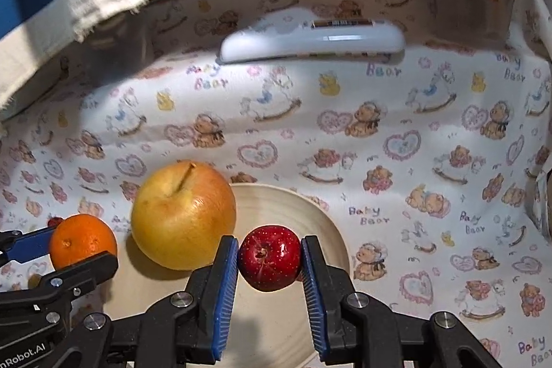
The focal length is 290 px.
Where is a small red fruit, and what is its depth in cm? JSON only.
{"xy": [270, 250], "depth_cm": 10.9}
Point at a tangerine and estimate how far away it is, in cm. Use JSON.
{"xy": [79, 237], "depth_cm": 15.3}
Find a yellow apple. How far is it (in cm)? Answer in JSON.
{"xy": [182, 211], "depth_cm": 19.3}
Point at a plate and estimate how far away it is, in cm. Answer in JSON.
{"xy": [270, 344], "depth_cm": 17.2}
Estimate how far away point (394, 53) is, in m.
0.19
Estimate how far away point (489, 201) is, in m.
0.24
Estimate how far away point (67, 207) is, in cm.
32.6
